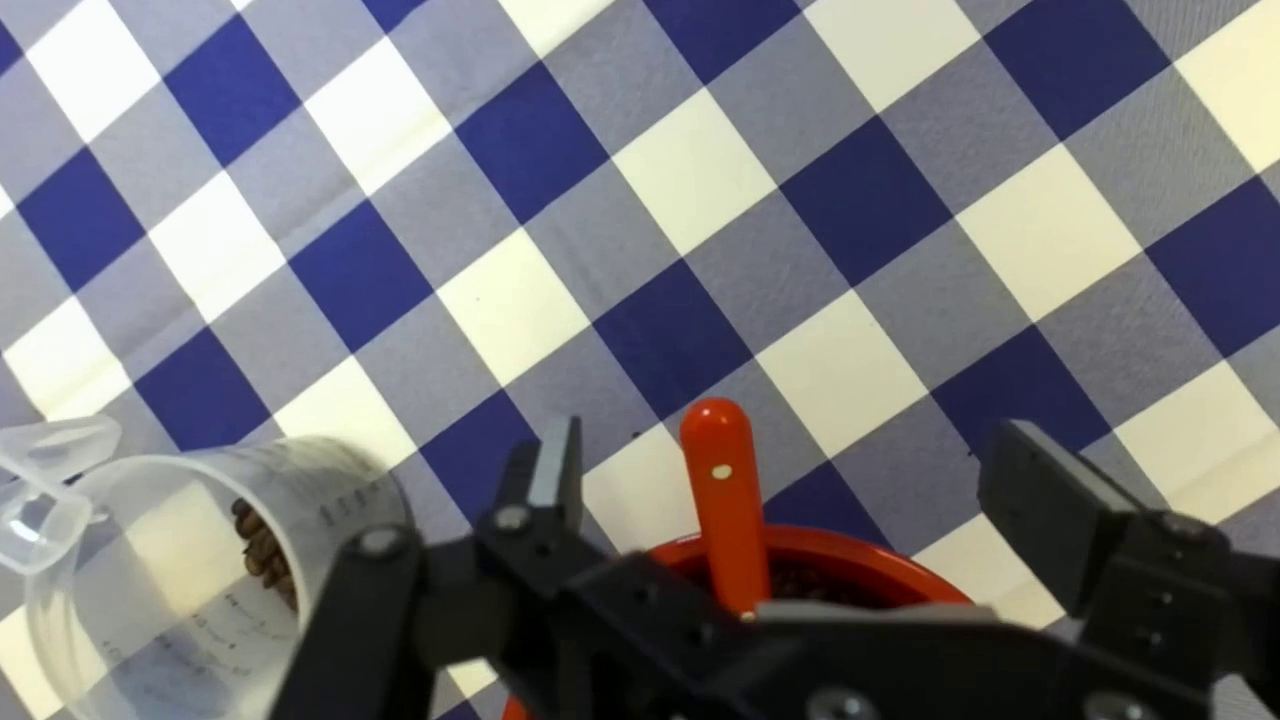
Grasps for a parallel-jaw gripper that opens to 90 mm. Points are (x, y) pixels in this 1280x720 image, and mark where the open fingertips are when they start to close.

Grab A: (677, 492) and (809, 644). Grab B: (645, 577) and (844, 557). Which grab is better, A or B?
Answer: B

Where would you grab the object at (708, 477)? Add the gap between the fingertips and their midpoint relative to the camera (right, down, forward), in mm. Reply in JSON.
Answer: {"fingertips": [[660, 497], [800, 478]], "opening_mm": 39, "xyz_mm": [25, 36, 203]}

